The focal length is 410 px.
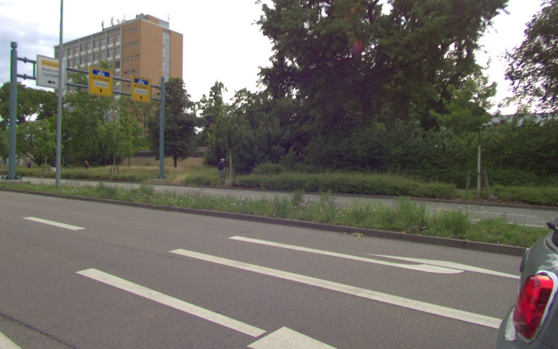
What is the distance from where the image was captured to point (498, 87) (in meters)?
16.6

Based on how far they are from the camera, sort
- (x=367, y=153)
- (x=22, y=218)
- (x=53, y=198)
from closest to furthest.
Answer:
(x=22, y=218), (x=53, y=198), (x=367, y=153)

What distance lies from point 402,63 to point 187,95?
2965 cm

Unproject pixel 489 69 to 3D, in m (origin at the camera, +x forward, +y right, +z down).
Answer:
(17.11, 8.47, -4.16)

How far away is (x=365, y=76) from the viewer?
28.2 metres

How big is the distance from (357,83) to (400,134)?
19.2 feet

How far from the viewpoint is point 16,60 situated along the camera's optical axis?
2082cm

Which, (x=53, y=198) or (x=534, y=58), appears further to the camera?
(x=534, y=58)

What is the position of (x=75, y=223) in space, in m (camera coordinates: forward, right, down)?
(9.28, -4.83, 1.14)

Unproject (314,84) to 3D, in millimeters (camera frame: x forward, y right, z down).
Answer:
(27780, 2432, -5960)

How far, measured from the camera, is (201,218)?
10063 mm

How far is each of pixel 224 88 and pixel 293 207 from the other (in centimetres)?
4294

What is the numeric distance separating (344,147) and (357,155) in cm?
200

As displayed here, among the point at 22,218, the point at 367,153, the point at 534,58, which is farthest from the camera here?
the point at 367,153

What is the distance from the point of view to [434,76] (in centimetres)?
2783

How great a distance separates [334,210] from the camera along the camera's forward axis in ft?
32.5

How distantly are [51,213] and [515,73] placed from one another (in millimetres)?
22852

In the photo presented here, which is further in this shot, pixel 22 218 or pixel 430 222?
pixel 22 218

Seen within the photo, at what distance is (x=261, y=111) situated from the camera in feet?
144

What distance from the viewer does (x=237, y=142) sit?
82.4 feet

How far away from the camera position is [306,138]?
1719 inches

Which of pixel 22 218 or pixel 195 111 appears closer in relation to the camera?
pixel 22 218

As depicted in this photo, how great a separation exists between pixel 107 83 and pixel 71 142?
34443mm
